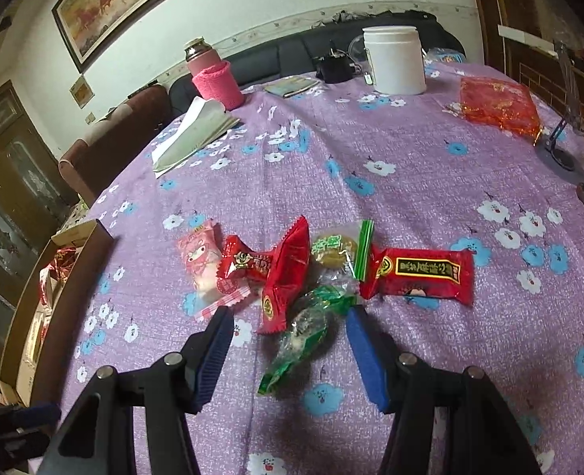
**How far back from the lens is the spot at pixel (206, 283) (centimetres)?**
14.9 cm from the camera.

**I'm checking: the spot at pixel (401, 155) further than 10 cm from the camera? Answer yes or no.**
yes

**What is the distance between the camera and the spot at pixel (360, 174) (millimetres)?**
186 mm or so.

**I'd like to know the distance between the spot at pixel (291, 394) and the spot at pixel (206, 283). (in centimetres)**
About 8.6 cm apart.

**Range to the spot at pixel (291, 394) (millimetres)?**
Estimated at 106 mm.

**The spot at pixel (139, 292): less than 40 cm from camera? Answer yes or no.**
yes

